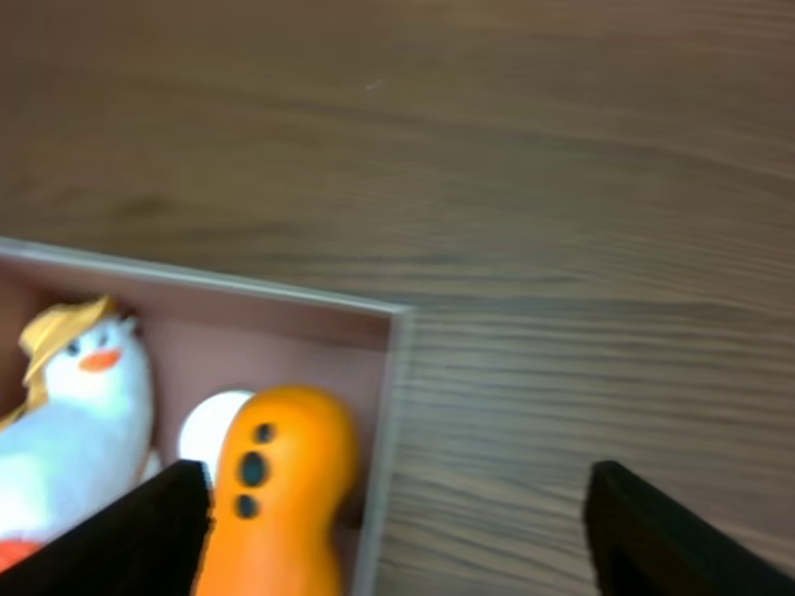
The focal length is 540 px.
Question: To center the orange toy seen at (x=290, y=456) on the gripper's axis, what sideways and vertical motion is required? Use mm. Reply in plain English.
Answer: To center the orange toy seen at (x=290, y=456) on the tool axis, the gripper moves 40 mm left and 77 mm down.

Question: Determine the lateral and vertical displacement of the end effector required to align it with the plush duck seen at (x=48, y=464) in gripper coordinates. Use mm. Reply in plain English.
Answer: The sideways and vertical offset from the gripper's axis to the plush duck seen at (x=48, y=464) is 141 mm left and 84 mm down.

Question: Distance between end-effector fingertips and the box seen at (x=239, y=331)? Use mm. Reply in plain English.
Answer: The distance from the fingertips to the box seen at (x=239, y=331) is 229 mm.

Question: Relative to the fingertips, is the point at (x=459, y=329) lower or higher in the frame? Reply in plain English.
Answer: In the frame, the point at (x=459, y=329) appears higher than the fingertips.

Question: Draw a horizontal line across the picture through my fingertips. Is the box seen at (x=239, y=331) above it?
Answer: Yes.

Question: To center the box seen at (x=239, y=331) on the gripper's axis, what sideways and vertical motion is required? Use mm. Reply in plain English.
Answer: The sideways and vertical offset from the gripper's axis to the box seen at (x=239, y=331) is 86 mm left and 75 mm down.

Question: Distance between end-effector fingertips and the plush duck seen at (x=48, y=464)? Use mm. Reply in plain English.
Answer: The distance from the fingertips to the plush duck seen at (x=48, y=464) is 191 mm.

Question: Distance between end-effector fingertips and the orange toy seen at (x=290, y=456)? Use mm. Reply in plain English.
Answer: The distance from the fingertips to the orange toy seen at (x=290, y=456) is 131 mm.

